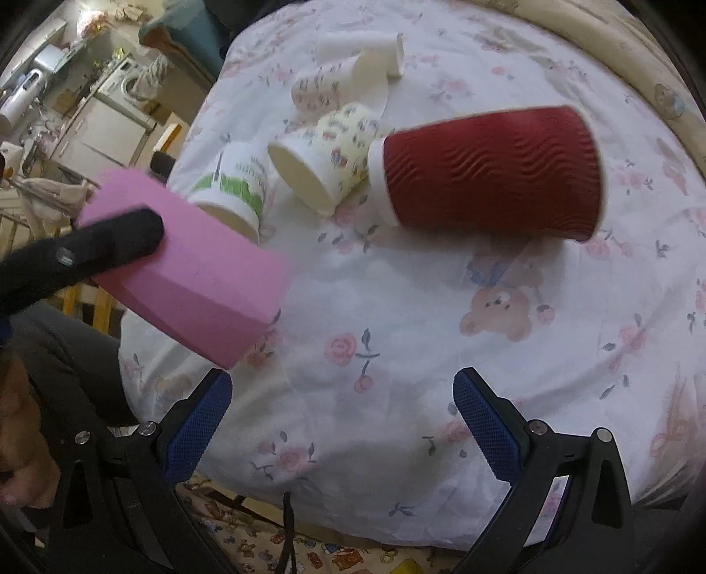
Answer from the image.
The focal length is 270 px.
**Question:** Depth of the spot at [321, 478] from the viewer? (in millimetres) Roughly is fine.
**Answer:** 145

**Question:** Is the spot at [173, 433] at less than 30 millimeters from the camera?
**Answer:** no

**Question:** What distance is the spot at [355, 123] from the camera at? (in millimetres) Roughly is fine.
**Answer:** 159

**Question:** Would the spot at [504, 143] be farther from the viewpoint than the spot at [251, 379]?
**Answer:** no

